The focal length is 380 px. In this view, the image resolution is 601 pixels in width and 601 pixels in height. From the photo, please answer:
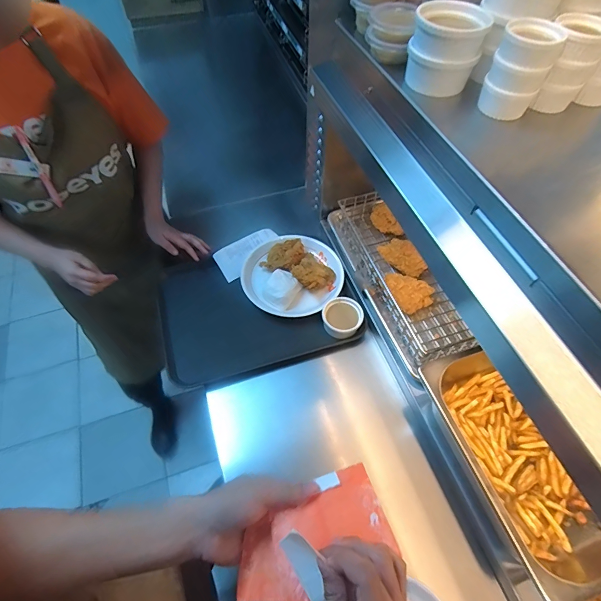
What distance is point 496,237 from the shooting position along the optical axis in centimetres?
37.1

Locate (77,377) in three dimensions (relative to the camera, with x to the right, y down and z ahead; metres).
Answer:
(-0.919, 0.318, 1.555)

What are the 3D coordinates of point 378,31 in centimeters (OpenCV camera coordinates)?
(9.9, -34.1, 47.9)

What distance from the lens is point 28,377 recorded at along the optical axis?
1536mm

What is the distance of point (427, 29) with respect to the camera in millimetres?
424

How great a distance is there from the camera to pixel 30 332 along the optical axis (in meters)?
1.651

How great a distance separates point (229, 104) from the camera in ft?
5.528

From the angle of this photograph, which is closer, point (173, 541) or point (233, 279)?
point (173, 541)

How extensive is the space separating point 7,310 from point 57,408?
54.4 cm

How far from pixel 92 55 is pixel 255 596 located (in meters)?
0.844

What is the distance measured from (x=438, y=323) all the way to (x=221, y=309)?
44.9 centimetres

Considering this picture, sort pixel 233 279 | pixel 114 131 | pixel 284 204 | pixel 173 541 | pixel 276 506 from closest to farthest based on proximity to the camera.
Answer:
pixel 173 541 < pixel 276 506 < pixel 114 131 < pixel 233 279 < pixel 284 204

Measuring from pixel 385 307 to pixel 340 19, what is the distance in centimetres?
48.9

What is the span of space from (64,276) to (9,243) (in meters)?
0.118

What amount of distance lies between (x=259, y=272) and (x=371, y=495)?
1.803 ft

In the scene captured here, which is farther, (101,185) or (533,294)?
(101,185)

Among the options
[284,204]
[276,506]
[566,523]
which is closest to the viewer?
[276,506]

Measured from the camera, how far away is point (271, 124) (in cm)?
154.6

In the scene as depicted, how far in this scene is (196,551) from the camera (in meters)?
0.352

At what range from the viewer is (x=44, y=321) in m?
1.669

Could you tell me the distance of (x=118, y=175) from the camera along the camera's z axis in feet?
2.564

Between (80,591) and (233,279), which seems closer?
(80,591)

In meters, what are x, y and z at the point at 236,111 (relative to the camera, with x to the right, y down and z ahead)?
(-0.280, -0.825, 1.649)
